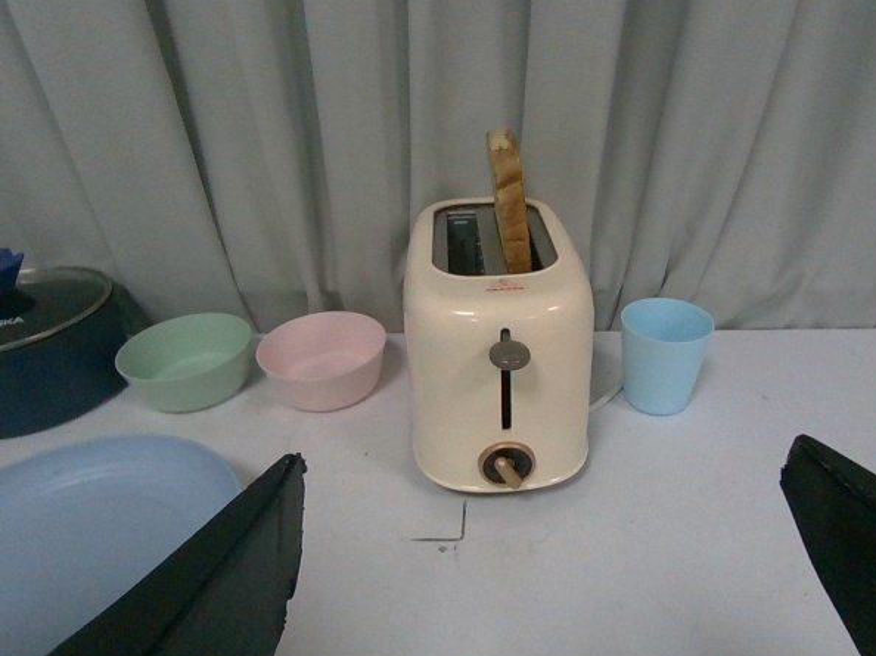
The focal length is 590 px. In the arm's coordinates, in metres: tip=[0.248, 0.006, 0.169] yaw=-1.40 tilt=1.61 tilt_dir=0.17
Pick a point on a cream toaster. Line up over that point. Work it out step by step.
Cream toaster: at (499, 341)
Where the gripper would land: below the picture
Error right in the picture ≈ 0.003 m
Error up in the picture ≈ 0.232 m
Picture right, in the arm's axes = (cos(yaw), sin(yaw)) = (cos(-1.40), sin(-1.40)) = (0.170, -0.985)
Picture up, in the arm's axes = (-sin(yaw), cos(yaw)) = (0.985, 0.170)
Move = error right · picture right + error up · picture up = 0.003 · (0.170, -0.985) + 0.232 · (0.985, 0.170) = (0.229, 0.036) m
Target = tip + move = (0.248, 0.006) + (0.229, 0.036) = (0.477, 0.042) m
Length of the move = √(0.229² + 0.036²) = 0.232 m
Lined up already (within 0.02 m)? 0.232 ≥ 0.02, so no
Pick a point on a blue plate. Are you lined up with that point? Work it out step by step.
Blue plate: at (96, 510)
Where the gripper would land: below the picture
Error right in the picture ≈ -0.285 m
Error up in the picture ≈ 0.225 m
Picture right, in the arm's axes = (cos(yaw), sin(yaw)) = (cos(-1.40), sin(-1.40)) = (0.170, -0.985)
Picture up, in the arm's axes = (-sin(yaw), cos(yaw)) = (0.985, 0.170)
Move = error right · picture right + error up · picture up = -0.285 · (0.170, -0.985) + 0.225 · (0.985, 0.170) = (0.173, 0.319) m
Target = tip + move = (0.248, 0.006) + (0.173, 0.319) = (0.421, 0.325) m
Length of the move = √(0.173² + 0.319²) = 0.363 m
Lined up (within 0.02 m)? 0.363 ≥ 0.02, so no
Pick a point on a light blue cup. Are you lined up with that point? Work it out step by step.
Light blue cup: at (670, 370)
Where the gripper would land: below the picture
Error right in the picture ≈ 0.145 m
Error up in the picture ≈ 0.329 m
Picture right, in the arm's axes = (cos(yaw), sin(yaw)) = (cos(-1.40), sin(-1.40)) = (0.170, -0.985)
Picture up, in the arm's axes = (-sin(yaw), cos(yaw)) = (0.985, 0.170)
Move = error right · picture right + error up · picture up = 0.145 · (0.170, -0.985) + 0.329 · (0.985, 0.170) = (0.349, -0.087) m
Target = tip + move = (0.248, 0.006) + (0.349, -0.087) = (0.597, -0.081) m
Length of the move = √(0.349² + (-0.087)²) = 0.360 m
Lined up (within 0.02 m)? 0.360 ≥ 0.02, so no
